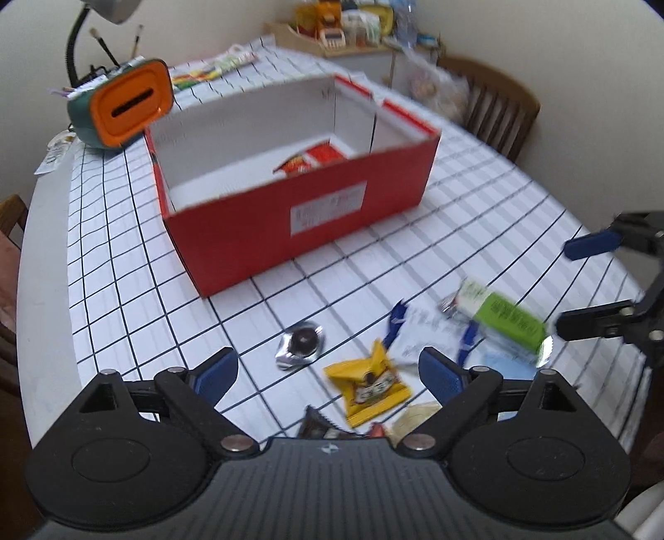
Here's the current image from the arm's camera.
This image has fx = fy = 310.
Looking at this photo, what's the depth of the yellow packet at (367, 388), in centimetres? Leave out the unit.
22.5
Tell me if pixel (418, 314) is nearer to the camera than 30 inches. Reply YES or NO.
YES.
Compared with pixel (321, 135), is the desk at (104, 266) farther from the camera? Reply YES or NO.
NO.
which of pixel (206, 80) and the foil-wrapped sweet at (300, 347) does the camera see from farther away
pixel (206, 80)
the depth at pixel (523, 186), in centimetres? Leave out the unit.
42.6
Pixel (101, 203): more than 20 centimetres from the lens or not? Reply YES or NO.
YES.
